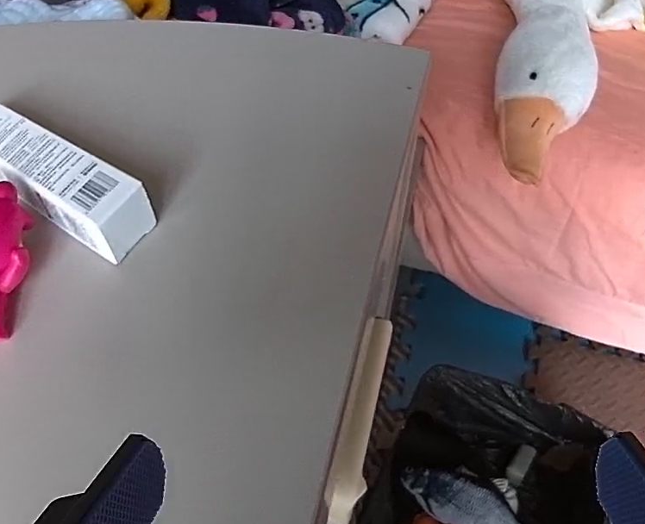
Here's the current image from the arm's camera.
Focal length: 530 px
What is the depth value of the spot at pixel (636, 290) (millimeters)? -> About 776 mm from the camera.
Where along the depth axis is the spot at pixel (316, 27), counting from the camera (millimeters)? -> 525 mm, roughly.
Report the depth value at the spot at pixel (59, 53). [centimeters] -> 30.2 cm, roughly.
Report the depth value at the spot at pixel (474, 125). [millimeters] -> It's roughly 669 mm from the lens.
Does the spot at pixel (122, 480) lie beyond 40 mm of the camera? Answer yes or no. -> yes
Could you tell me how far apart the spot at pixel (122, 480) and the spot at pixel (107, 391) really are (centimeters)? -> Just about 10.1 cm.
